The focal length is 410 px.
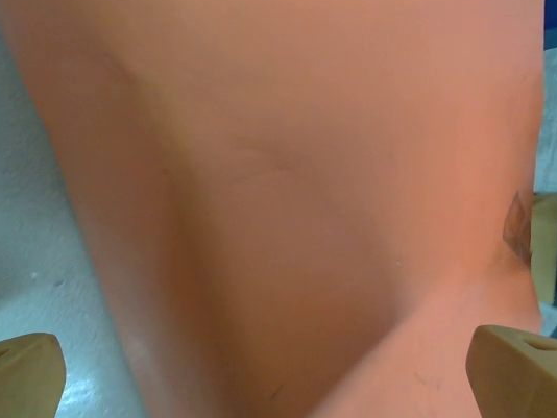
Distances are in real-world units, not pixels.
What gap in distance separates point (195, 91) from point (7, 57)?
0.162ft

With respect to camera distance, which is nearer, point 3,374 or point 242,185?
point 3,374

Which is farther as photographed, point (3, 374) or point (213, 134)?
point (213, 134)

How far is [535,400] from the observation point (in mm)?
75

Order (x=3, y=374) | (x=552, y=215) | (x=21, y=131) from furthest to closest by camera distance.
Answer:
(x=552, y=215)
(x=21, y=131)
(x=3, y=374)

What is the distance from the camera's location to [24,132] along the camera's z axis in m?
0.103

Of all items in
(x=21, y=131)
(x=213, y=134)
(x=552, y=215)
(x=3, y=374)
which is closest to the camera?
(x=3, y=374)

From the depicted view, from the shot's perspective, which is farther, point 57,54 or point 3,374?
point 57,54

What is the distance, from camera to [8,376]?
7.4cm

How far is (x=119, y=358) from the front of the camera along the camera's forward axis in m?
0.130

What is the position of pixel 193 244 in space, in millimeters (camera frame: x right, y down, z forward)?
(-27, 11, 127)

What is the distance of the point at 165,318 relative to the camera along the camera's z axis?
12.9 centimetres

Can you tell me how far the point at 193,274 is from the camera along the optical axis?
0.129 meters

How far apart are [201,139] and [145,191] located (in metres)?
0.023

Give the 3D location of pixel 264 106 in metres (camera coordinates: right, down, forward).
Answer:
(-0.005, -0.034, 0.133)

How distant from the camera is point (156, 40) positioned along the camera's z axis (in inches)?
4.46

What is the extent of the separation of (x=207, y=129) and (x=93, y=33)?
0.132ft

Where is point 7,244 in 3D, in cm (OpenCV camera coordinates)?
(-7.2, 0.9, 10.4)

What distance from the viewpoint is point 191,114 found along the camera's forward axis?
0.394 feet

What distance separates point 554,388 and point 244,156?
95mm

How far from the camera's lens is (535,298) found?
0.226 meters

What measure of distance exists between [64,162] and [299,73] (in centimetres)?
8.1

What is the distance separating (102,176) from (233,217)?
0.136ft
